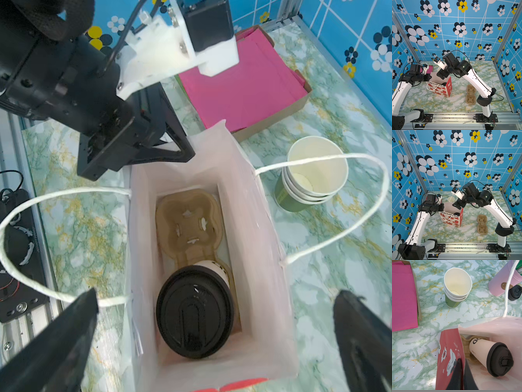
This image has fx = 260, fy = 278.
left/right distance from the fingertips to the cup holder at (x=189, y=220)
No need to be exact. Answer: The sideways correction needed to align the end effector with the cup holder at (x=189, y=220) is 4 centimeters to the left.
left/right distance from the fingertips to the bag at (x=261, y=213)
No need to be exact. Answer: The sideways correction needed to align the end effector with the bag at (x=261, y=213) is 5 centimeters to the right.
Measured only along the gripper's pointing direction, how far away from the fingertips is the cup holder at (x=189, y=220)? No need to be exact. Answer: For the fingertips to be even with the cup holder at (x=189, y=220), the arm must advance 31 centimeters.
How far in front of the end effector tip, along its axis, is the bag at (x=261, y=213)? No need to be exact. Answer: Depth-wise, along the approach, the bag at (x=261, y=213) lies in front of the fingers by 12 centimeters.
